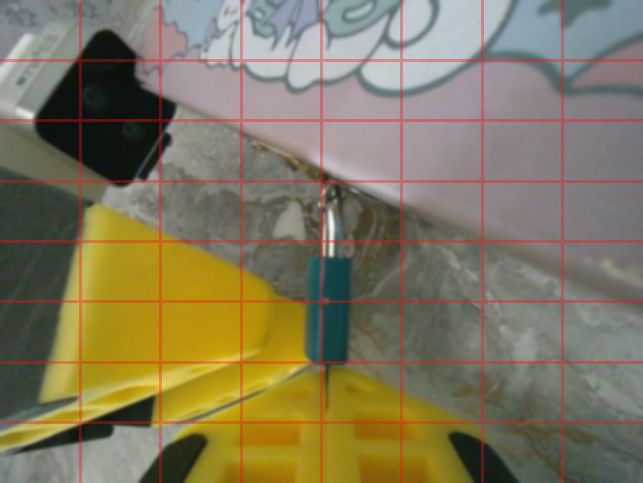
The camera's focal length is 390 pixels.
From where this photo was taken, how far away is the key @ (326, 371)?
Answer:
8.9 cm.
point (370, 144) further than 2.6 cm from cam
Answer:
Yes.
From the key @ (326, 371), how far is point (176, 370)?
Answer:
3.3 cm.
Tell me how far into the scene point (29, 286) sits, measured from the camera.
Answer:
6.8 cm.
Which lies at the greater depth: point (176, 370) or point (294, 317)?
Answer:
Point (294, 317).
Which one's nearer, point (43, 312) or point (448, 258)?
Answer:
Point (43, 312).
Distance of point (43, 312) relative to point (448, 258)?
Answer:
10.0 cm.
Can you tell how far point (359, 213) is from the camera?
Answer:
14.6 cm.
